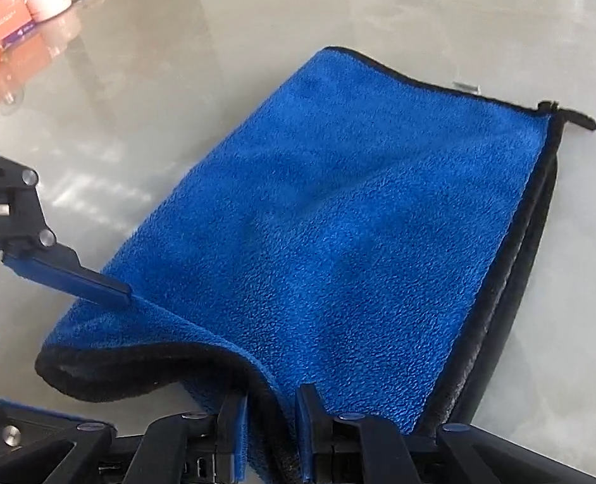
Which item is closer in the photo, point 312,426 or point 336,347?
point 312,426

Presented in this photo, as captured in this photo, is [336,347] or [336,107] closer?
[336,347]

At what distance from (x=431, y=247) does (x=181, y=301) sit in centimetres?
11.1

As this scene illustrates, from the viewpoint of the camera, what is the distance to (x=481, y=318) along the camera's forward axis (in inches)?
6.82

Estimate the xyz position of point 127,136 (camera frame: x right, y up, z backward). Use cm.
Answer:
(-13.2, 8.5, -35.2)

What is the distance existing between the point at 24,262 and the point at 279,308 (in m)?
0.104

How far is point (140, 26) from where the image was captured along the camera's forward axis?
0.541 metres

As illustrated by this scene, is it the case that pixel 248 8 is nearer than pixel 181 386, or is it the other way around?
pixel 181 386

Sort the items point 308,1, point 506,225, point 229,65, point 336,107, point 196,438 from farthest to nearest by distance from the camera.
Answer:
point 308,1 → point 229,65 → point 336,107 → point 506,225 → point 196,438

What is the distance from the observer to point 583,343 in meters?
0.173

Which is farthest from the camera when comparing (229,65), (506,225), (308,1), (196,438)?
(308,1)

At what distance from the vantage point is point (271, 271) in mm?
196

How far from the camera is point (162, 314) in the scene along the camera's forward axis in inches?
7.32

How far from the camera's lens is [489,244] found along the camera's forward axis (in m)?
0.197

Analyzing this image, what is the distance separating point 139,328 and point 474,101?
23.1 centimetres

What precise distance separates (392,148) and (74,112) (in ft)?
1.031

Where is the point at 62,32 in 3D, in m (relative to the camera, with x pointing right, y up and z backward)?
(-0.362, 0.341, -0.635)

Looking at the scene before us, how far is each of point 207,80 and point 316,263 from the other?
0.254 meters

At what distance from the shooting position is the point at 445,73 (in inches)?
13.13

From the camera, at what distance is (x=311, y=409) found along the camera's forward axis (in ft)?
0.346

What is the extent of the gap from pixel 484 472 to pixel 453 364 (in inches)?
3.85

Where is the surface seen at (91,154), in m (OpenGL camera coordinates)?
(-0.162, 0.072, -0.348)

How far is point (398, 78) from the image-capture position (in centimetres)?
29.6
